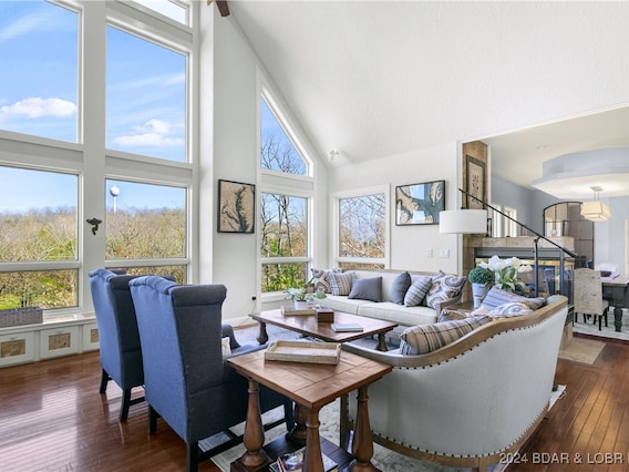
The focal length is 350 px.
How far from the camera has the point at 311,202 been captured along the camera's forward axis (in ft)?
21.3

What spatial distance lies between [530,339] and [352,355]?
34.5 inches

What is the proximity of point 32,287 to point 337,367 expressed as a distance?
4002 mm

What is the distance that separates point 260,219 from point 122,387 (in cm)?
357

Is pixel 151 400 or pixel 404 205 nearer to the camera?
pixel 151 400

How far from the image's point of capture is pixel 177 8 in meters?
5.10

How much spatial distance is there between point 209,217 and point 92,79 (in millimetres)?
2222

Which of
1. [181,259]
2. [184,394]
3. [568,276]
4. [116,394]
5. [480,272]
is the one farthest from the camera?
[181,259]

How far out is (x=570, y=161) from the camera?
5.91 m

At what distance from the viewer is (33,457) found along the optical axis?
78.7 inches

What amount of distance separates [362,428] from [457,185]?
4079 mm

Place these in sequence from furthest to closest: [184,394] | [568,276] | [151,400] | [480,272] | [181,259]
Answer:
[181,259]
[568,276]
[480,272]
[151,400]
[184,394]

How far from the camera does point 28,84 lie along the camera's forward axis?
390cm

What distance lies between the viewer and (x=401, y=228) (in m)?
5.56

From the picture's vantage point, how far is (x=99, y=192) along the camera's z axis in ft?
14.0

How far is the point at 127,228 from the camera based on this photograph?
458 centimetres

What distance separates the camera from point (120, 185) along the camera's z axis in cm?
453

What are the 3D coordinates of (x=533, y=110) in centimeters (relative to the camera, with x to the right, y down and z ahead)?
(258, -149, 421)

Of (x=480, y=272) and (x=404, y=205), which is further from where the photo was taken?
(x=404, y=205)

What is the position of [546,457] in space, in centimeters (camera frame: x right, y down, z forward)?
(136, 130, 209)

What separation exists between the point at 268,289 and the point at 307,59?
3.63 metres

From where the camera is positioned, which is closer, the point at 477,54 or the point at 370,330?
the point at 370,330

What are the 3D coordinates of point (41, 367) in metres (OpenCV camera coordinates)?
(-2.79, 1.34, 3.45)
